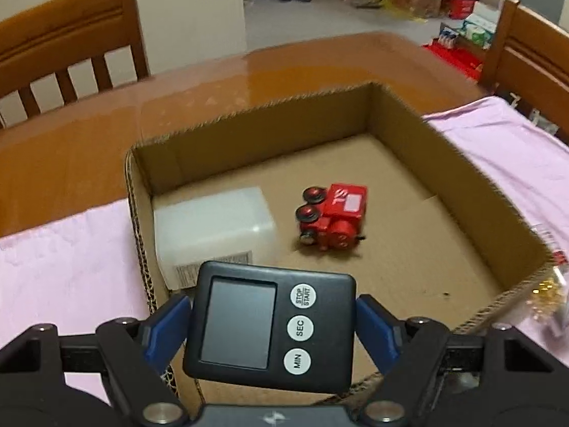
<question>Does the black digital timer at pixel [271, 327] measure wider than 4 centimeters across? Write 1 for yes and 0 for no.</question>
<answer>1</answer>
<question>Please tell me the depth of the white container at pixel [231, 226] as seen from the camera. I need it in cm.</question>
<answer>25.1 centimeters.</answer>
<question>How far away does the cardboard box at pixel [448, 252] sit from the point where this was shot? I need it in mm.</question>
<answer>282 millimeters.</answer>
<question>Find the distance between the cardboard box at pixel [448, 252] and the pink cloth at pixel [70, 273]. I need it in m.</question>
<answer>0.321 meters.</answer>
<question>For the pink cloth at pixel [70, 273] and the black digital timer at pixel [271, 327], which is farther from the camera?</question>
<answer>The pink cloth.</answer>
